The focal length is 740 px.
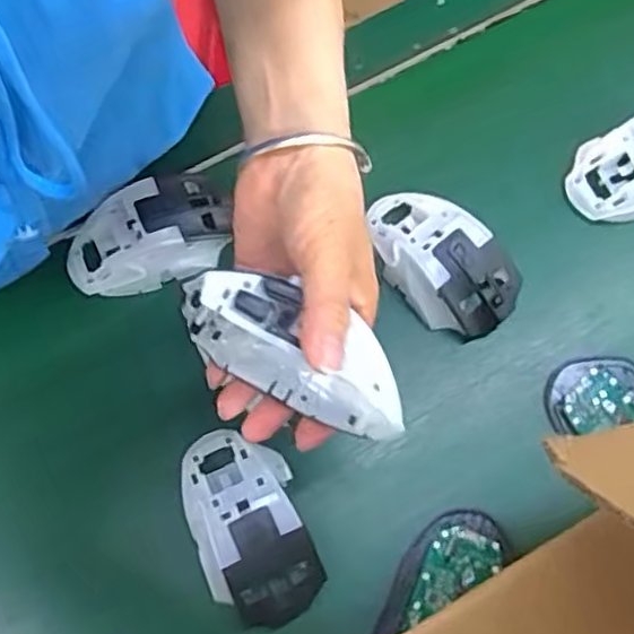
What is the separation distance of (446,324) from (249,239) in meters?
0.180

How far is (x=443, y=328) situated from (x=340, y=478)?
11.9cm

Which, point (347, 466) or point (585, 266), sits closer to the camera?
point (347, 466)

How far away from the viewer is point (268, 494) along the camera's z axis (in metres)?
0.424

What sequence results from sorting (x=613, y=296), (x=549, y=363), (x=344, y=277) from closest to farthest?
(x=344, y=277), (x=549, y=363), (x=613, y=296)

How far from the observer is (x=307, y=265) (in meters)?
0.315

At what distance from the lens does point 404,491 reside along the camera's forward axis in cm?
46.0

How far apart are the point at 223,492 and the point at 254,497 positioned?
19mm

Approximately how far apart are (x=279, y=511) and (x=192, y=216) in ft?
0.654

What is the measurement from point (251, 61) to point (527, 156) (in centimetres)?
36.4

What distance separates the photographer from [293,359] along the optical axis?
36.1 cm

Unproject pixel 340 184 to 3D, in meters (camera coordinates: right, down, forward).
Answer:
(0.011, -0.059, 0.330)

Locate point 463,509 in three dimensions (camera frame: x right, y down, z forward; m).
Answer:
(0.091, 0.119, 0.457)

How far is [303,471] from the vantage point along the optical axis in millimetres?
466

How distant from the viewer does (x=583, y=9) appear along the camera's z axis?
600 millimetres

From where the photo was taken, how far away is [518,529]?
0.447m

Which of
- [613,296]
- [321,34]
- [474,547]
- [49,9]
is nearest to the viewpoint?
[49,9]

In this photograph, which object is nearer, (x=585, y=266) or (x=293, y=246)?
(x=293, y=246)

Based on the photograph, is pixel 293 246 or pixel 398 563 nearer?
pixel 293 246

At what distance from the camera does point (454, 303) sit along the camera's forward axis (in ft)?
1.564

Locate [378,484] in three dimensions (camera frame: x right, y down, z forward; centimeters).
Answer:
(3.8, 10.5, 46.1)

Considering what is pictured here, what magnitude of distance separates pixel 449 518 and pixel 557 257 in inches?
11.20

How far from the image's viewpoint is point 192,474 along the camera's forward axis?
0.445 meters
